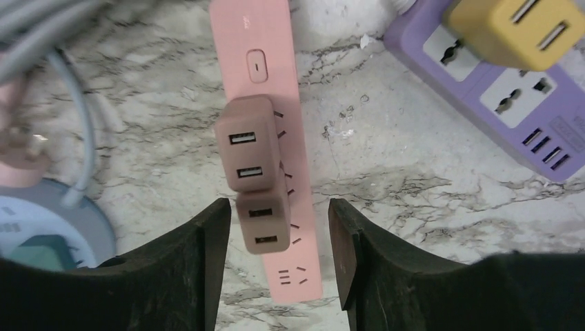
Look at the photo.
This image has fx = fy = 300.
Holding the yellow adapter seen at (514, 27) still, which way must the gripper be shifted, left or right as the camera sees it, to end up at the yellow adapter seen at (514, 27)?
Right
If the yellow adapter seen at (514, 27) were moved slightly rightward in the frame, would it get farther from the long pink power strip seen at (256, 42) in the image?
Yes
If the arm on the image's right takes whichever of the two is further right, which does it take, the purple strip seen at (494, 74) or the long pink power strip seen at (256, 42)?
The purple strip
